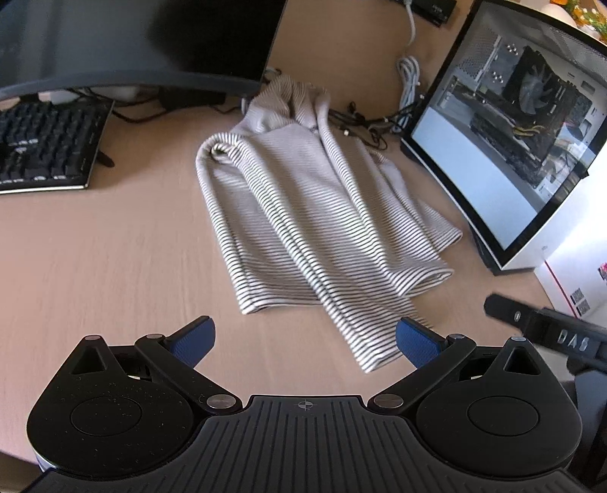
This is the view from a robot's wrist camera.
Query: Of the shirt located at x=304, y=212 and the desk located at x=95, y=258, which sits deeper in the scene?
Result: The shirt.
Query: What is the true 3D distance from the spot at x=340, y=103 to the shirt located at x=304, y=212?
Result: 390 mm.
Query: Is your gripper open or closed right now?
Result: My gripper is open, with its two blue-padded fingers spread well apart.
Query: How far from the camera would you say the spot at x=242, y=168 is?
Result: 294 mm.
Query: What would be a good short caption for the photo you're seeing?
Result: A striped piece of fabric lies on a desk among computer equipment, with a robot gripper in the foreground.
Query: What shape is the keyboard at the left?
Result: The part of the keyboard in view looks rectangular, with straight edges.
Query: How far into the scene is the spot at x=193, y=98, counting from the camera?
Result: 395 mm.
